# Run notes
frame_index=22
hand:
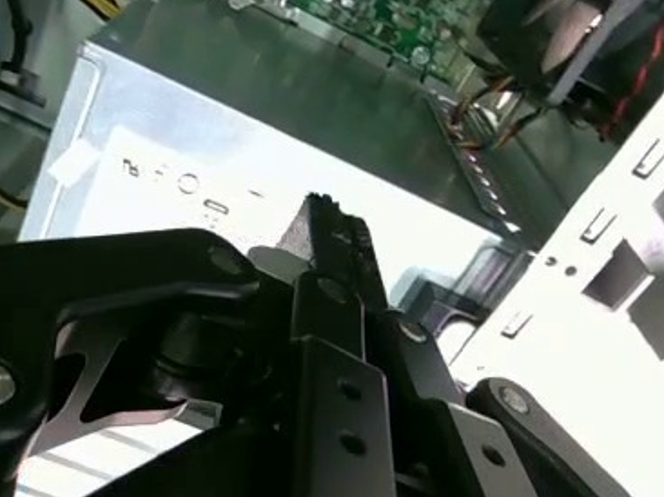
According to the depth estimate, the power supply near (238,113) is 20.1 cm from the camera.
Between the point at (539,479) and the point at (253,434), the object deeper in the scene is the point at (539,479).
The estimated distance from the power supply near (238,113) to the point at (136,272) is 10.9 cm.
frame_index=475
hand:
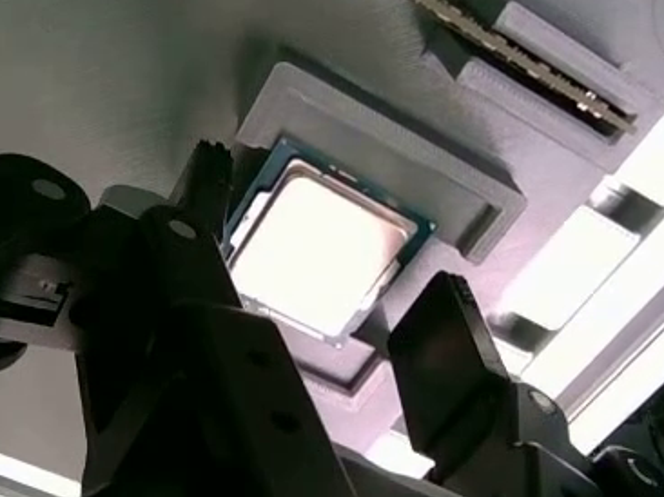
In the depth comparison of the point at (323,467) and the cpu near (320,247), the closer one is the point at (323,467).
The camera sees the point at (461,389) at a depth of 12.8 cm.
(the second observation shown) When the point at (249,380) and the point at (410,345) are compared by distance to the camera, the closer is the point at (249,380).
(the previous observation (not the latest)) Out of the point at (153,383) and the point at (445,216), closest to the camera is the point at (153,383).
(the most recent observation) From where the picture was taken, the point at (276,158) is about 14.0 cm away.
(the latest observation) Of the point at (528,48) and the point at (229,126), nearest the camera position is the point at (528,48).
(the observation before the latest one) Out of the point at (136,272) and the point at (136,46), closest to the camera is the point at (136,272).
